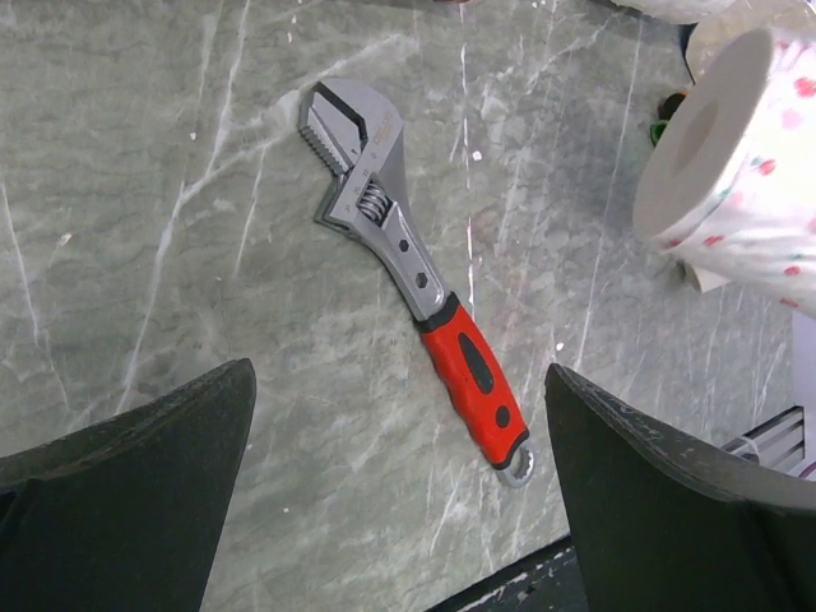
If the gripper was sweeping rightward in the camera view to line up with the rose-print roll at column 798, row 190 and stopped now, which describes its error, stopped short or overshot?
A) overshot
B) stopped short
B
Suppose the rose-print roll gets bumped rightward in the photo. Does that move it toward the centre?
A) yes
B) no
B
